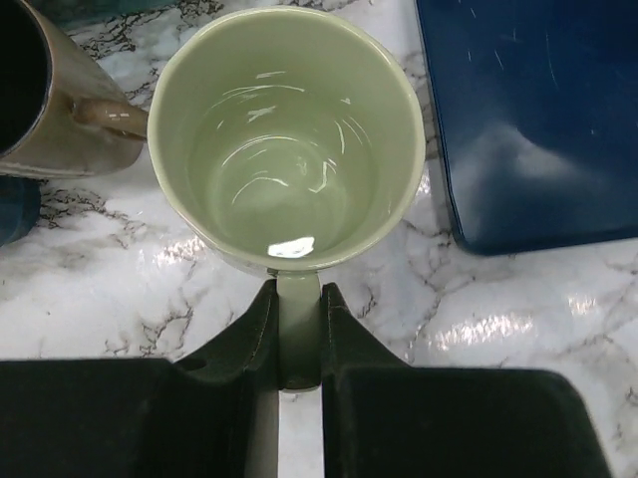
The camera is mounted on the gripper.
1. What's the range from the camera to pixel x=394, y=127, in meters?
About 0.138 meters.
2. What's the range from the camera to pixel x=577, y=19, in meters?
About 0.205 meters.
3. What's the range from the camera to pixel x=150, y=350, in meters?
About 0.221 meters.
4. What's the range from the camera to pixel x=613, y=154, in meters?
About 0.204 meters.
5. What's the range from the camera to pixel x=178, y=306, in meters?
About 0.220 meters.
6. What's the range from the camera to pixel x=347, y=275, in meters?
About 0.215 meters.
